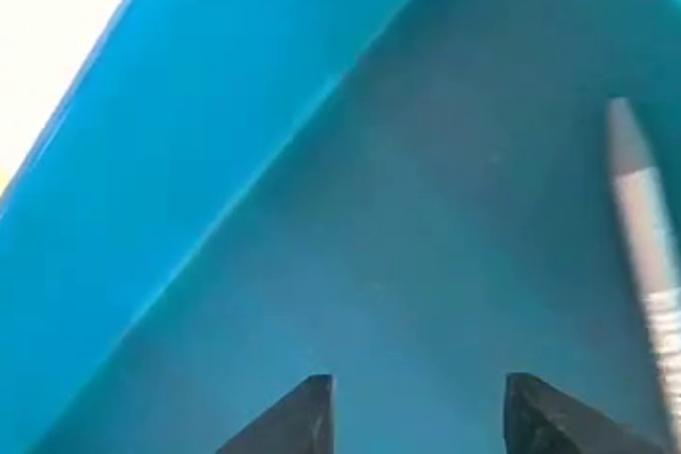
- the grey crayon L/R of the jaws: Right
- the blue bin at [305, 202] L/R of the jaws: Left
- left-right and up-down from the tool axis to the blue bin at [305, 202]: Left by 2.6 cm; up by 2.3 cm
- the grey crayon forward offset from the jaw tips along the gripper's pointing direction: 3.0 cm
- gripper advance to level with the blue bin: 5.1 cm
